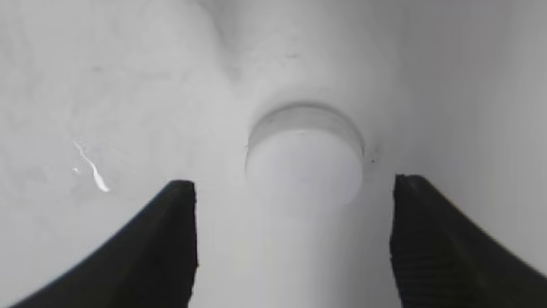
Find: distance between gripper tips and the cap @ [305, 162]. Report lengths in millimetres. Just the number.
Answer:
42
